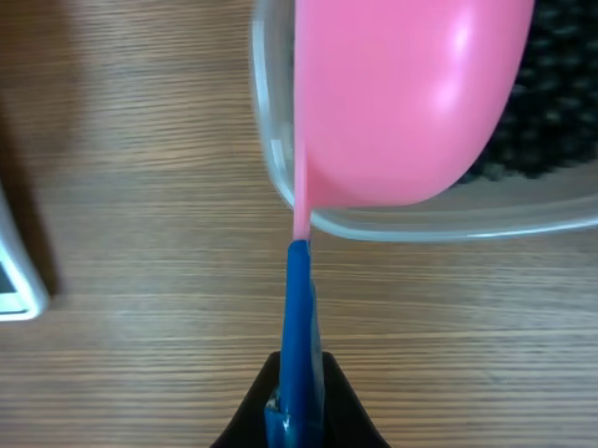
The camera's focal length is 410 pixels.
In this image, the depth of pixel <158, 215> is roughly twenty-five centimetres.
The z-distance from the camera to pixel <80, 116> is twenty-three centimetres.
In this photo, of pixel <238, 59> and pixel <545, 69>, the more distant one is pixel <238, 59>.
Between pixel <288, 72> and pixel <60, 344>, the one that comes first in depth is pixel <288, 72>.
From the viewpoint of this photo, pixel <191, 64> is twenty-one centimetres away.
